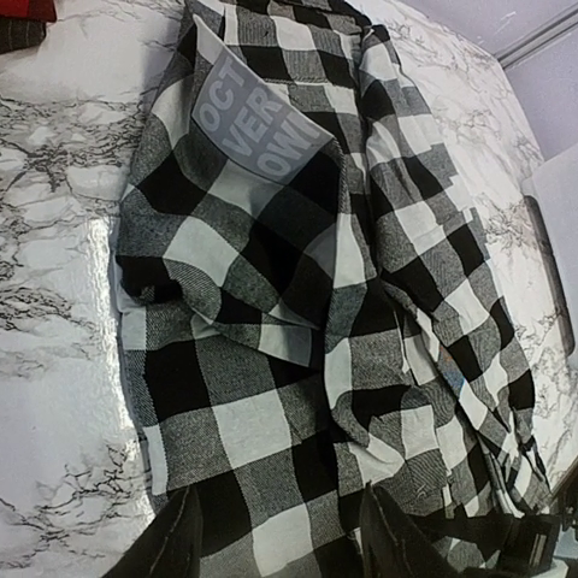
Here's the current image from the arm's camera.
### aim check on the cloth near [247, 304], tolerance 3 centimetres
yes

### How far must I push the gripper forward so the fingertips line up with the cloth near [247, 304]?
approx. 13.4 centimetres

